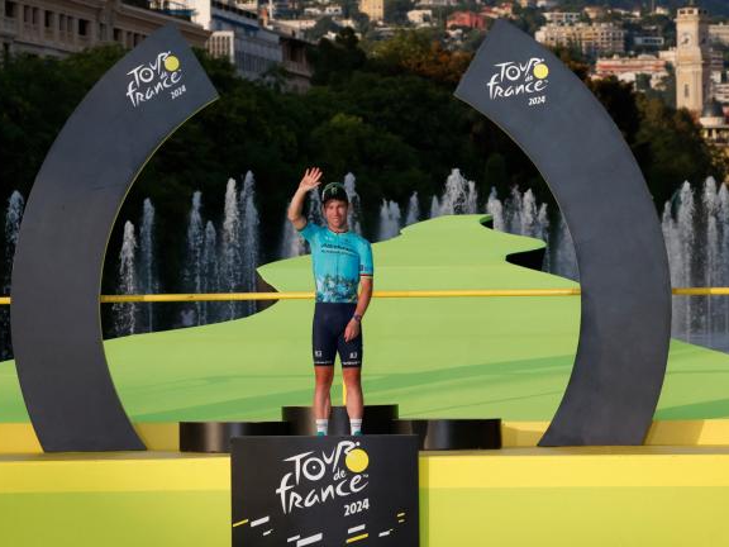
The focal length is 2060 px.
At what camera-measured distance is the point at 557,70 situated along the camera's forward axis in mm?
11337

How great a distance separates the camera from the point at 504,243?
32.6 m

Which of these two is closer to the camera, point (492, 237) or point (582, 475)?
point (582, 475)

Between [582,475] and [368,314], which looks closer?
[582,475]

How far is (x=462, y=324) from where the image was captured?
20930mm

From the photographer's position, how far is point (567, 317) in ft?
69.7

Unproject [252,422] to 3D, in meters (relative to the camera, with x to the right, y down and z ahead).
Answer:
(-0.60, 0.79, 11.02)

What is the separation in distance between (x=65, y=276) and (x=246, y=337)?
8455mm

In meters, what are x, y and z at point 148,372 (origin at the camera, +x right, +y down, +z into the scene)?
(-1.74, 0.80, 16.64)

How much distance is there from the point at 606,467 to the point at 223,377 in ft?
20.0

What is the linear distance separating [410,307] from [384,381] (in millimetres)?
6770

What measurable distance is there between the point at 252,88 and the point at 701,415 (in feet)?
209

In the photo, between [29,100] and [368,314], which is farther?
[29,100]

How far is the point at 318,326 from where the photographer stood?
10881mm

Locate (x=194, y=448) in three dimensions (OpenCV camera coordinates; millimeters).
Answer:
(-897, 924, 10868)

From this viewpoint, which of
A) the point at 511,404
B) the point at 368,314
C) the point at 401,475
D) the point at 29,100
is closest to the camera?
the point at 401,475

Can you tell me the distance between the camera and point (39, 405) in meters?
11.3

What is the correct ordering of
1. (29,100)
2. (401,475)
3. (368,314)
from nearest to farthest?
(401,475)
(368,314)
(29,100)

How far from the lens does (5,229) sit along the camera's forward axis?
49152mm

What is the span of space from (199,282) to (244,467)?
50362 millimetres

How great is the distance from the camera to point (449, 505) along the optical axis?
10.3 meters

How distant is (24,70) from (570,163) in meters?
52.0

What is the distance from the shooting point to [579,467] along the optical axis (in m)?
10.3
